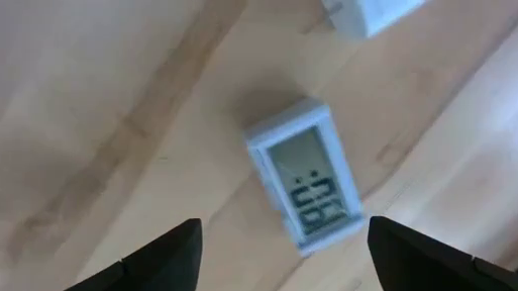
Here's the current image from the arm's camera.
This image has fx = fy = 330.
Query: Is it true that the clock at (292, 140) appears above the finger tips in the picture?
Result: yes
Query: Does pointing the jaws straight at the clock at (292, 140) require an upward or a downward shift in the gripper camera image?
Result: up
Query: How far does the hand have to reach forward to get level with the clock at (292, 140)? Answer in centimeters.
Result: 3.1
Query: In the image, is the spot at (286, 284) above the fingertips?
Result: no
